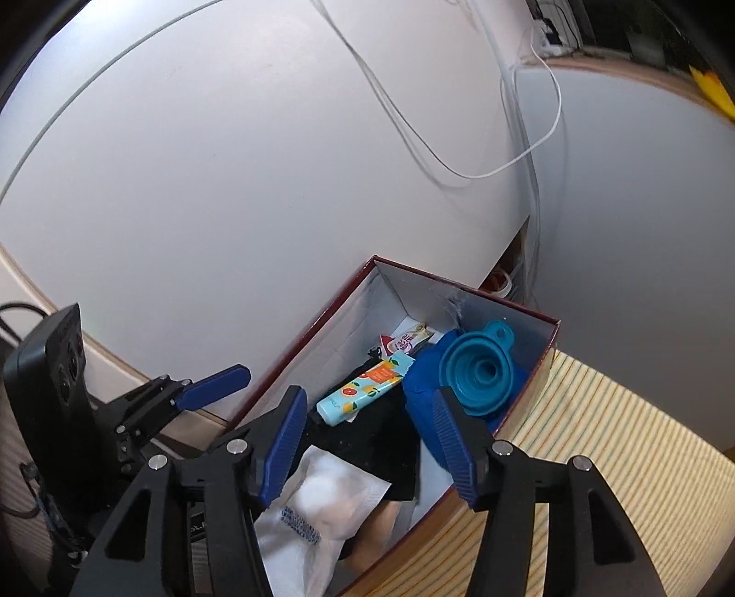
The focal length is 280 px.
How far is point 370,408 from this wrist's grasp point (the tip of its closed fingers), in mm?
112

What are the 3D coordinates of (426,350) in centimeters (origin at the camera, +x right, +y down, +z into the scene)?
(5.3, 3.0, 25.7)

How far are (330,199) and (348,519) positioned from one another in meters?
0.252

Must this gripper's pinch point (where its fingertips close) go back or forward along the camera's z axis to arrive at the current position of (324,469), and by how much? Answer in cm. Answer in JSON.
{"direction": "forward", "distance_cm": 5.6}

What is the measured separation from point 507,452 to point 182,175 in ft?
0.768

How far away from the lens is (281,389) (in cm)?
26.2

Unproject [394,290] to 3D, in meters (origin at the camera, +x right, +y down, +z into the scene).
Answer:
(0.029, -0.031, 0.310)

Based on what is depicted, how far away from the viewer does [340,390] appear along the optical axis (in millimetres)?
240

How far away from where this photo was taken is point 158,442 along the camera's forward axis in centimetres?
21.6

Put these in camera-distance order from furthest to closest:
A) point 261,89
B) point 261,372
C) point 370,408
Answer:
point 261,372 > point 370,408 > point 261,89

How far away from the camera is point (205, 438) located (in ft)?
0.764

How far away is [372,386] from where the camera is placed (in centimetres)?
24.2

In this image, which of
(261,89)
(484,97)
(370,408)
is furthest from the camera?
(484,97)

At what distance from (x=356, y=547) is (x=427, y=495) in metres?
0.080

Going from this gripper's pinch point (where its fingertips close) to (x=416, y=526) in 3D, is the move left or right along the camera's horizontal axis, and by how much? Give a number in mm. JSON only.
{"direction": "right", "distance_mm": 25}

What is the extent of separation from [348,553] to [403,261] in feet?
0.971

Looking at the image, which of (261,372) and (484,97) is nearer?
(261,372)

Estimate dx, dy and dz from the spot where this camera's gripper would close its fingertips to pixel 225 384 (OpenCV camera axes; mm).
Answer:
(-100, 9, 45)

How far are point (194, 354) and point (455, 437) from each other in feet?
0.700

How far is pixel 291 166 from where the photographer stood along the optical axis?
19.7 cm

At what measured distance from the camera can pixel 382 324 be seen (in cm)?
32.5

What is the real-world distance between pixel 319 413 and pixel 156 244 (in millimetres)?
187

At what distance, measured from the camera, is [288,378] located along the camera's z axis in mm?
263

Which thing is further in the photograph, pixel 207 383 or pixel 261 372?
pixel 261 372

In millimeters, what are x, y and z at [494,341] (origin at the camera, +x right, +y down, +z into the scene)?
(90, 17, 189)

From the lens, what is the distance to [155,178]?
13.6 centimetres

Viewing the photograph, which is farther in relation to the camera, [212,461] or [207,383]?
[207,383]
